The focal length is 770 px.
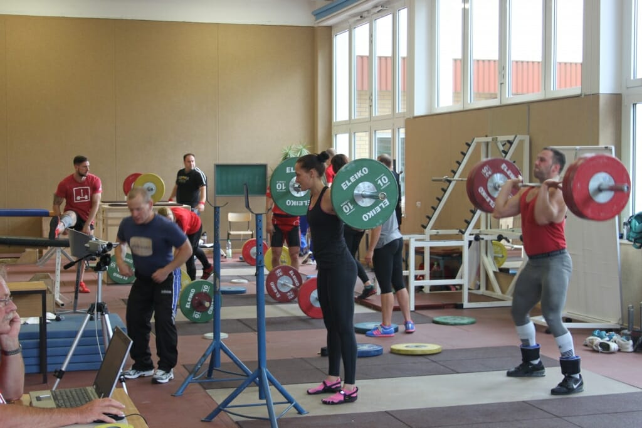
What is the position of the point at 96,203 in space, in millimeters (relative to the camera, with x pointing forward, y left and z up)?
(7664, 2245, 104)

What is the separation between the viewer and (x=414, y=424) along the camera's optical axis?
3.88m

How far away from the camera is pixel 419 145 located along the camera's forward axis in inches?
385

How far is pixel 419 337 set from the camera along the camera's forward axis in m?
6.02

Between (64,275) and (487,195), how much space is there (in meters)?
6.54

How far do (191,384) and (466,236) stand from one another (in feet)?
12.2

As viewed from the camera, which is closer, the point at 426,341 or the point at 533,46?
the point at 426,341

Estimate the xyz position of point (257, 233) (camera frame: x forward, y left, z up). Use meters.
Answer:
(3.92, 0.32, -0.10)

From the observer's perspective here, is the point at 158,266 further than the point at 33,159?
No

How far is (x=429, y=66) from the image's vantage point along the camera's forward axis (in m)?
9.83

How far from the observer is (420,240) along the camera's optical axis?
349 inches

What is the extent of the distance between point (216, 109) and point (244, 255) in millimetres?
3921

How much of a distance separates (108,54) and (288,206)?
8541 millimetres

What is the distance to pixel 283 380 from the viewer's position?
4754 mm

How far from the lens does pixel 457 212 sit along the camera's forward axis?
8844mm

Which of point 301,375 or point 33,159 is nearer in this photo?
point 301,375

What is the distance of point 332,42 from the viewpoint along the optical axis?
514 inches

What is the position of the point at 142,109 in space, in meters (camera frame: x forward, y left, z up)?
(12.47, 2.91, 1.70)

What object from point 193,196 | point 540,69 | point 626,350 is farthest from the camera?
point 193,196

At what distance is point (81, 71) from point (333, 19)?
4093 millimetres

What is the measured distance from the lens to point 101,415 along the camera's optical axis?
6.68 ft

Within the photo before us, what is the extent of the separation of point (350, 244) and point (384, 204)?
6.63 feet

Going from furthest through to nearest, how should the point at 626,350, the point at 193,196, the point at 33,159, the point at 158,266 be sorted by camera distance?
the point at 33,159
the point at 193,196
the point at 626,350
the point at 158,266
